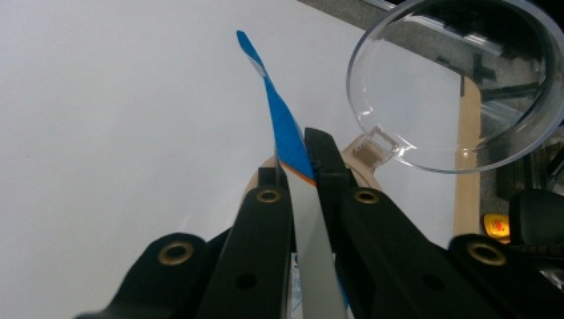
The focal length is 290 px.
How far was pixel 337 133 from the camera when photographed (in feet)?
0.911

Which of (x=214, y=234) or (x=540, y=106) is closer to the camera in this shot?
(x=540, y=106)

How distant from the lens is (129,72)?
25.1 cm

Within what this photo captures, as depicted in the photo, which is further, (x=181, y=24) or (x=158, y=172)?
(x=181, y=24)

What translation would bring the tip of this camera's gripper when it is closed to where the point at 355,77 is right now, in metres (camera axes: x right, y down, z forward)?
(0.024, -0.039, 0.020)

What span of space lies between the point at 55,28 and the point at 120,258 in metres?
0.210

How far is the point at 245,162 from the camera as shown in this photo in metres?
0.245

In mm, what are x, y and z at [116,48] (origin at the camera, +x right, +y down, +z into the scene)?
(-149, -100, 257)

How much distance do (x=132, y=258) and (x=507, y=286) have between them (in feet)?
0.694

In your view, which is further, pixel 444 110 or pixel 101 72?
pixel 444 110

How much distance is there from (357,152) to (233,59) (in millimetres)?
177

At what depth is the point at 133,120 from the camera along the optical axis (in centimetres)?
23.6

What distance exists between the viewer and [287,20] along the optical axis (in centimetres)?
31.6

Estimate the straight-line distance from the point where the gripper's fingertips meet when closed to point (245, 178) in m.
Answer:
0.135

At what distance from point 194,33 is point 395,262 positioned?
11.33 inches

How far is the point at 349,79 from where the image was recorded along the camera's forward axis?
0.437 ft

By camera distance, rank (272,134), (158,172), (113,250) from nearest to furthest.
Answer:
(113,250)
(158,172)
(272,134)

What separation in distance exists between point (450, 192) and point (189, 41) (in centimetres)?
29.4

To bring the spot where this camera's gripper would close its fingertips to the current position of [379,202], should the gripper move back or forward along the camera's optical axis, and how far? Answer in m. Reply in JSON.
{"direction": "back", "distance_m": 0.035}

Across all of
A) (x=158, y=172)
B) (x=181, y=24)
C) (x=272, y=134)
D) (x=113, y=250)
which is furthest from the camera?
(x=181, y=24)

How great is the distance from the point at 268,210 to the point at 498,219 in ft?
4.053

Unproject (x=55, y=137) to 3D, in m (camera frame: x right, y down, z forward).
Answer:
(-0.172, -0.017, 0.217)

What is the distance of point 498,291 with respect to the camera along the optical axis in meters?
0.054

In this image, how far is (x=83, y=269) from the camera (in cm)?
19.1

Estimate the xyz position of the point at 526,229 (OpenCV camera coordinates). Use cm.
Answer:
(28.5, 8.2, 33.4)

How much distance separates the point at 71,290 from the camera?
0.607 feet

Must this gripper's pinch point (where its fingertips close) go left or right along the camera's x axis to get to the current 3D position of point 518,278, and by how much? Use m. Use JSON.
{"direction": "right", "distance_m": 0.037}
